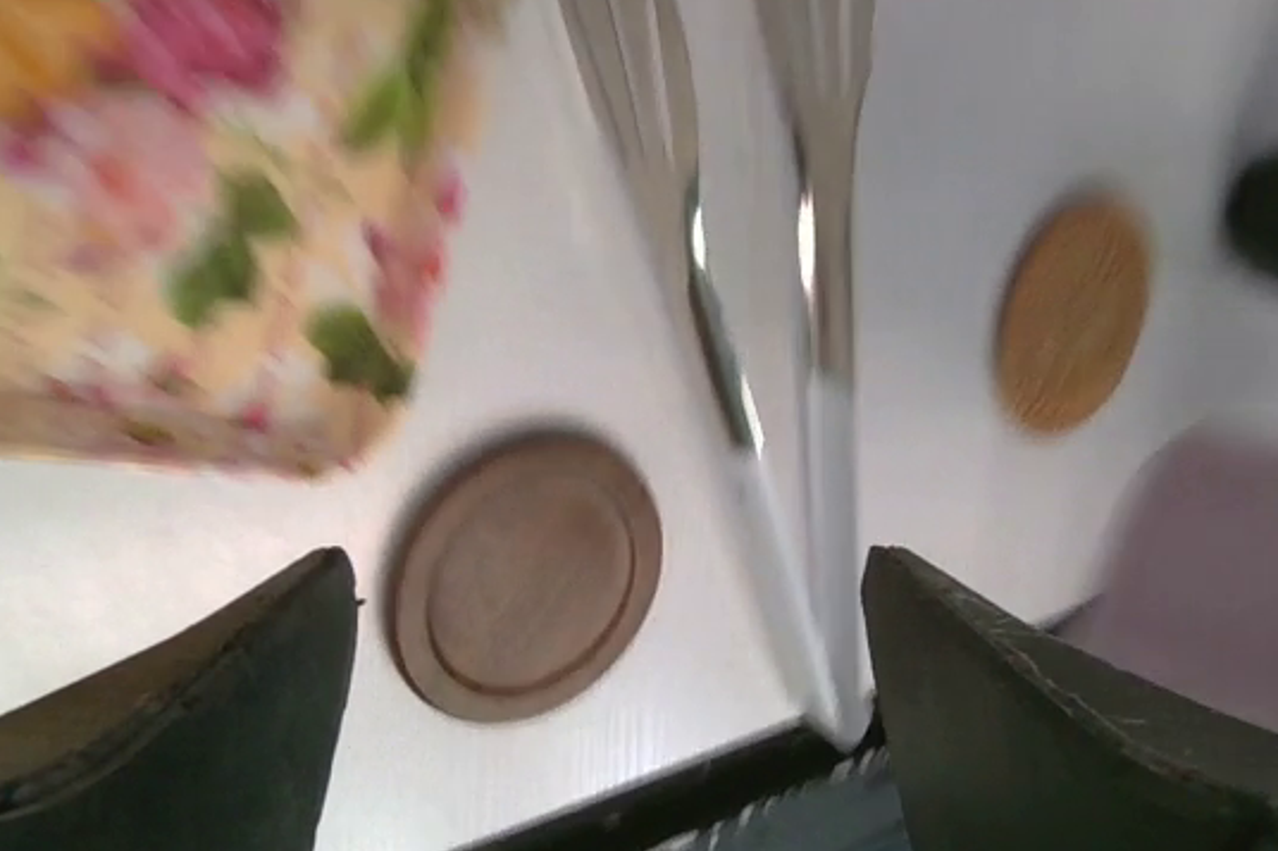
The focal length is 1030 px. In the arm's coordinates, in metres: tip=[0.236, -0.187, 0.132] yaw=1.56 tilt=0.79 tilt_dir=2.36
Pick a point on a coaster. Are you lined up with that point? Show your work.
Coaster: at (528, 566)
Spot straight below the gripper: (319, 378)
Error right in the image: about 0.054 m
Error up in the image: about -0.066 m
Image right, in the arm's axes = (cos(yaw), sin(yaw)) = (cos(1.56), sin(1.56)) = (0.011, 1.000)
Image up, in the arm's axes = (-sin(yaw), cos(yaw)) = (-1.000, 0.011)
Move = error right * image right + error up * image up = 0.054 * (0.011, 1.000) + (-0.066) * (-1.000, 0.011) = (0.067, 0.053) m
Goal = tip + move = (0.236, -0.187) + (0.067, 0.053) = (0.303, -0.134) m
Distance to move = sqrt(0.067^2 + 0.053^2) = 0.085 m
Lined up (within 0.02 m)? 0.085 >= 0.02, so no
